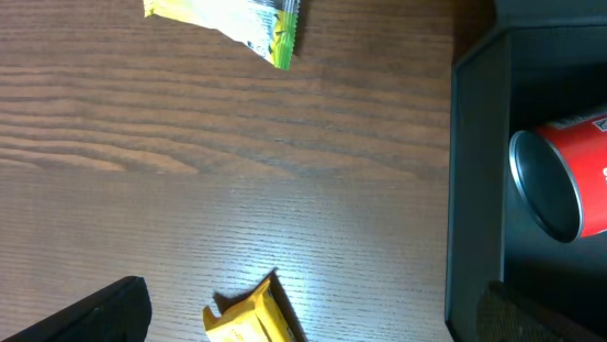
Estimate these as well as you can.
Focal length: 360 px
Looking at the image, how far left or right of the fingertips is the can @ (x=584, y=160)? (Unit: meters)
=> 0.135 to the right
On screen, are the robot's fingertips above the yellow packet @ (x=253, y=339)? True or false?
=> True
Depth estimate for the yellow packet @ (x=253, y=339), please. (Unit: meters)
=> 0.245
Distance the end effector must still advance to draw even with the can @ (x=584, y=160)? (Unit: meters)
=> 0.088
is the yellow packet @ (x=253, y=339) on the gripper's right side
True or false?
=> False
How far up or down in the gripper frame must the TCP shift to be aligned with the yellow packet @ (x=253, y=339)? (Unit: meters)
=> 0.140 down
